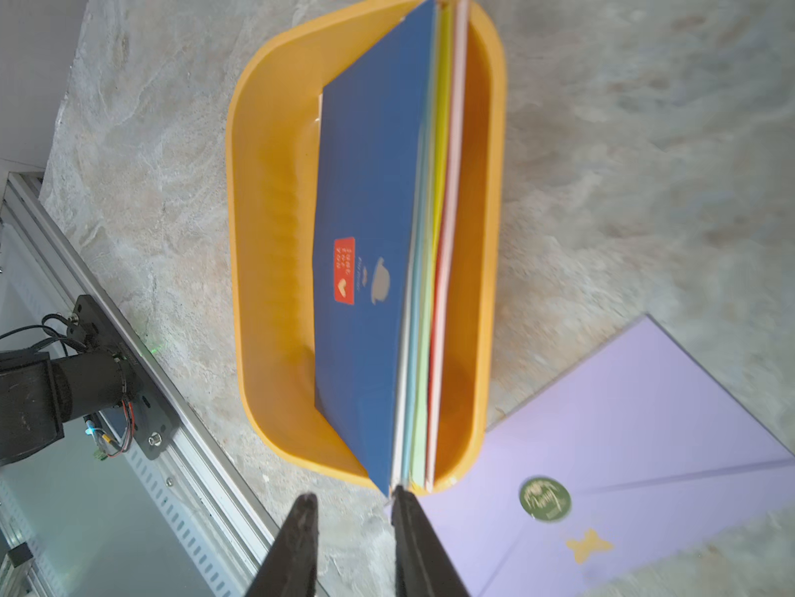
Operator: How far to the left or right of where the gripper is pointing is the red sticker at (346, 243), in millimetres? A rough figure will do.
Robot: left 7 mm
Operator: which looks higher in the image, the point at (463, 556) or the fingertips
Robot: the fingertips
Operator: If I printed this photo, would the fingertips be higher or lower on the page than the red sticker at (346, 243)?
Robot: lower
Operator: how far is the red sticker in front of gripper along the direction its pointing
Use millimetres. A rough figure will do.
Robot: 149 mm
